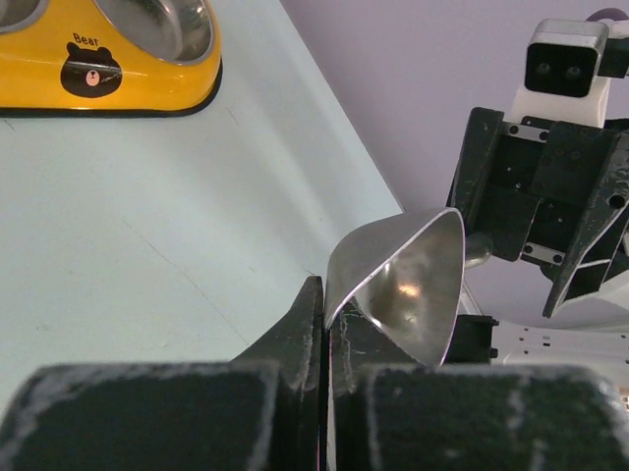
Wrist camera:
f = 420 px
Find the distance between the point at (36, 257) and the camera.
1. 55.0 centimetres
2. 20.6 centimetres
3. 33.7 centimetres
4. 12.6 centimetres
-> 3.
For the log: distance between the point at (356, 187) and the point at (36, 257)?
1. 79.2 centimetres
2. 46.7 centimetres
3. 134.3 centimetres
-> 2.
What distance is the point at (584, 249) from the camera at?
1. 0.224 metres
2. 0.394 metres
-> 1.
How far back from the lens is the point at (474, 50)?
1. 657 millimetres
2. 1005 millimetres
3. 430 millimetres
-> 1.
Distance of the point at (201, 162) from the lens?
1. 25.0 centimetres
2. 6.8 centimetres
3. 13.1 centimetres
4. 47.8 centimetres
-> 4.
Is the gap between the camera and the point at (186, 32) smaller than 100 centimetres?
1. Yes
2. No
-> 1.
